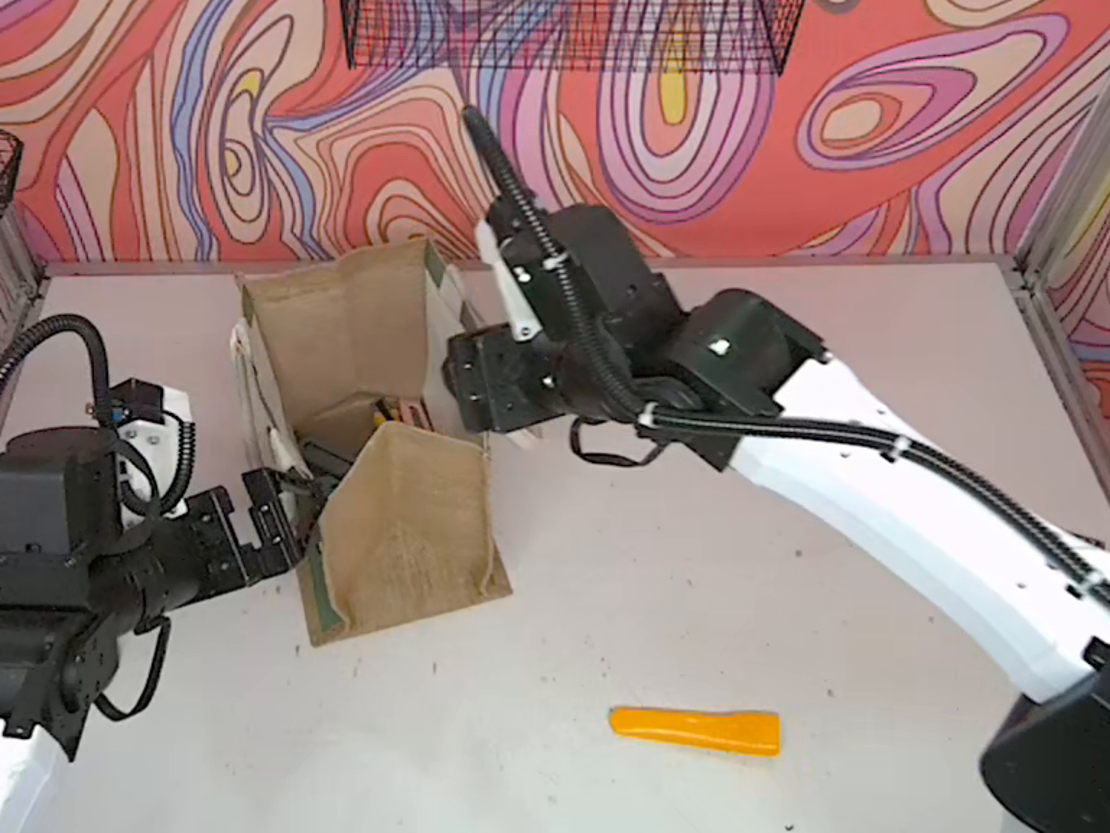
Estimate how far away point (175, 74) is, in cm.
107.1
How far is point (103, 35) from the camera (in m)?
1.037
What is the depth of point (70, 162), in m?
1.152
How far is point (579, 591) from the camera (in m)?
0.968
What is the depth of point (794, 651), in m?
0.932
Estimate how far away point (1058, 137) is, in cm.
114.0
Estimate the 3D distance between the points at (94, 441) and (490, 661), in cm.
47.0
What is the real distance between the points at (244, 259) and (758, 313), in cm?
82.7
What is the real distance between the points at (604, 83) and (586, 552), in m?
0.477
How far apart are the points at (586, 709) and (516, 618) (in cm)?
10.1
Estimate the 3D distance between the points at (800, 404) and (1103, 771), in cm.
20.3
